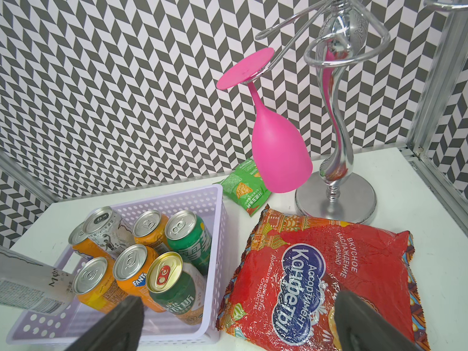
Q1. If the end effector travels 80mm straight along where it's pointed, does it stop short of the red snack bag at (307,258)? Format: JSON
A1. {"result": true}

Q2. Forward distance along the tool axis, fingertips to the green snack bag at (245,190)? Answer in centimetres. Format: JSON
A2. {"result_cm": 34.2}

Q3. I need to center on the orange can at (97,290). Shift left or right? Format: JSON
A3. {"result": "left"}

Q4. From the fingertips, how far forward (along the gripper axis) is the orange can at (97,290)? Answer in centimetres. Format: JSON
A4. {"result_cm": 13.2}

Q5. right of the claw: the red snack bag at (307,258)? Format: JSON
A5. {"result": true}

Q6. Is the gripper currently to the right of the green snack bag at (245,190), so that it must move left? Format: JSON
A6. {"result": false}

